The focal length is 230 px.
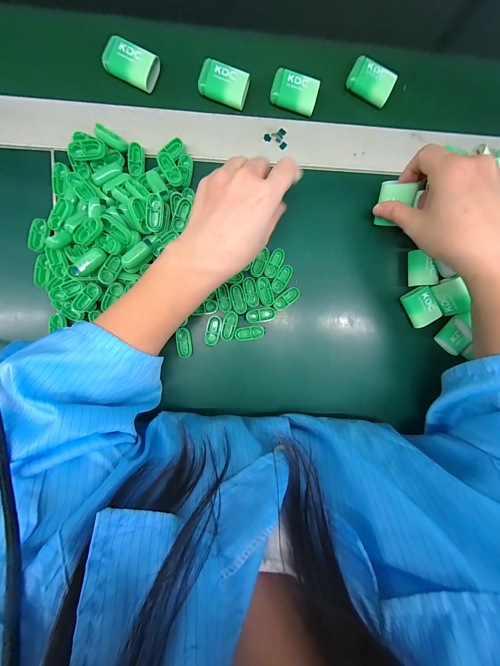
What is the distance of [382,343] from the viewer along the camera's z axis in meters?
0.32

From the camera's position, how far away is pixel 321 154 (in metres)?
0.27

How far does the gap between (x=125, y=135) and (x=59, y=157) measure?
0.240 feet

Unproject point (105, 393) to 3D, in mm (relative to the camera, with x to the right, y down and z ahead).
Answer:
(-124, 52, 198)

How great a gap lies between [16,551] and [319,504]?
195 mm

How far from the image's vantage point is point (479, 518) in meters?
0.17

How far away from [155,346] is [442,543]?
0.25 meters

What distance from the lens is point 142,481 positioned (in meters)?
0.17

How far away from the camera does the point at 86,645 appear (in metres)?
0.11

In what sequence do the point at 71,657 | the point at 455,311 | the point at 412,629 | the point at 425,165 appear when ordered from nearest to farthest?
the point at 71,657
the point at 412,629
the point at 425,165
the point at 455,311

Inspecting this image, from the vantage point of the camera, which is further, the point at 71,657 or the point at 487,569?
the point at 487,569

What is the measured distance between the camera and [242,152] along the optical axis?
267 millimetres

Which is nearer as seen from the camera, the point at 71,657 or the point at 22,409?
the point at 71,657

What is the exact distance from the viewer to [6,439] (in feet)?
0.54

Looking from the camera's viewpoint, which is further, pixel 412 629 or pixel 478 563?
pixel 478 563

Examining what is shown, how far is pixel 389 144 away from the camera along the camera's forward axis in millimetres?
274

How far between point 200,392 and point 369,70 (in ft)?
1.39

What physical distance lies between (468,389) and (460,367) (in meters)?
0.02

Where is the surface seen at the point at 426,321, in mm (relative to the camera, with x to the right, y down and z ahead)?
(213, -14, 279)

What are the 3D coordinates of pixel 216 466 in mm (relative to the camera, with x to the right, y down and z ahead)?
(-29, 116, 202)

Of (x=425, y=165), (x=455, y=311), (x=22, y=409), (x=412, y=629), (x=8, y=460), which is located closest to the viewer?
(x=412, y=629)

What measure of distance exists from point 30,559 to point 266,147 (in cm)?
38.7

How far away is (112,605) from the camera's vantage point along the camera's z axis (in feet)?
0.39
